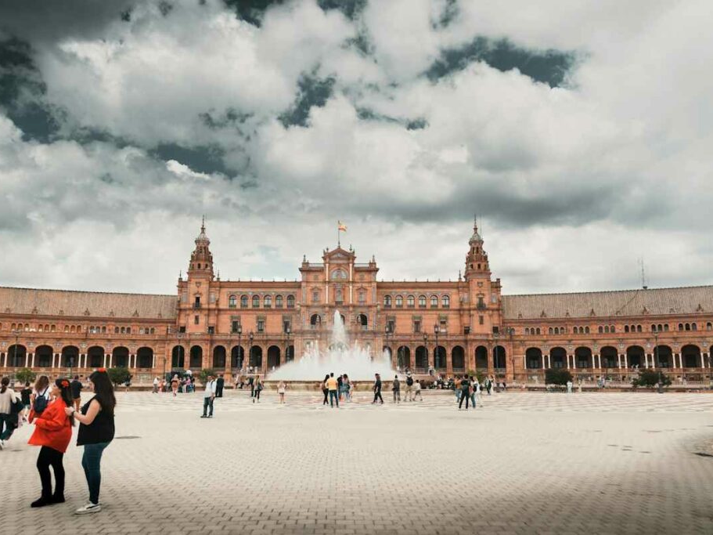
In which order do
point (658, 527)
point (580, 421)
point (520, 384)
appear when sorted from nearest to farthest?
point (658, 527) < point (580, 421) < point (520, 384)

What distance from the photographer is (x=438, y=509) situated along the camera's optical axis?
8.80 metres

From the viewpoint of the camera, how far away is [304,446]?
15526 mm

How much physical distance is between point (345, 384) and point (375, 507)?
2736cm

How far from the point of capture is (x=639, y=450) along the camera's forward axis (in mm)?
15741

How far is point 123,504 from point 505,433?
13.2 meters

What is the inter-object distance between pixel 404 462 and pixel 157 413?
17771 millimetres

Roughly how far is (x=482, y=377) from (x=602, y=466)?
57065 mm

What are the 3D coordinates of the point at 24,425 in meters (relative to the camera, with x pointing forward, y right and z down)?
(21.02, -11.91, 5.70)

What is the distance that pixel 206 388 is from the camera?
79.4ft

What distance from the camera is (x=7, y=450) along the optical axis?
14.9m

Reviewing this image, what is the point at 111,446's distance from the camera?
1530cm

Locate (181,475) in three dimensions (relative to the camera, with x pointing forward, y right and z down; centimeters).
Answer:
(1140, -338, 402)

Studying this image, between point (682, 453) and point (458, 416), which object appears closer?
point (682, 453)

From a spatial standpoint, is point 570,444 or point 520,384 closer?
point 570,444

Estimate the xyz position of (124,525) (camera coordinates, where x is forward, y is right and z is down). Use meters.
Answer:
(7.84, -3.10, 3.44)

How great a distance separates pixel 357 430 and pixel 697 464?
9724 mm

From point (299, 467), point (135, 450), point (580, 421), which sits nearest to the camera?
point (299, 467)

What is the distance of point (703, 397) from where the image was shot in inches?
1815

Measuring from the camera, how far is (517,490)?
10263 millimetres

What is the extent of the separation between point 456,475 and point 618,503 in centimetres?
308

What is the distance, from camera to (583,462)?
13.5m

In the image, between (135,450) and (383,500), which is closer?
(383,500)
